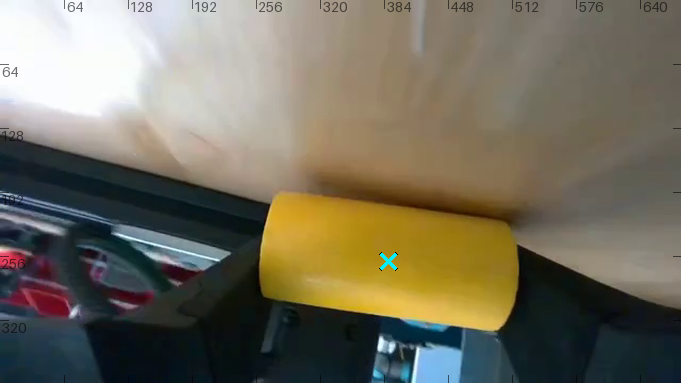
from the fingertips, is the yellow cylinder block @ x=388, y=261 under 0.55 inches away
no
